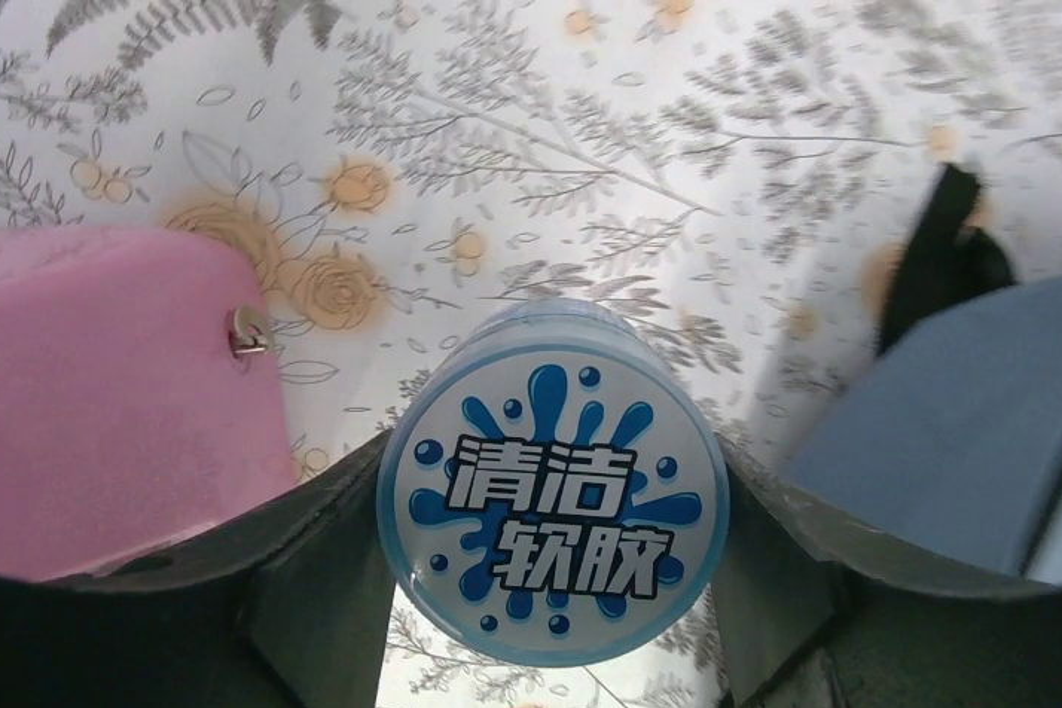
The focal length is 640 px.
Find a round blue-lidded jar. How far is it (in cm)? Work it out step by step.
Location: (552, 497)
Edge pixels: (438, 371), (668, 627)
Size in pixels = √((668 − 438)² + (627 − 371)²) = 344 px
True size ≈ 6.4 cm
Depth = focal length × true size / size in pixels = 640 × 6.4 / 344 = 11.9 cm
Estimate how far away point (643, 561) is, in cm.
11.5
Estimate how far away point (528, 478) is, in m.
0.110
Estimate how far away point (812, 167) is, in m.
0.275
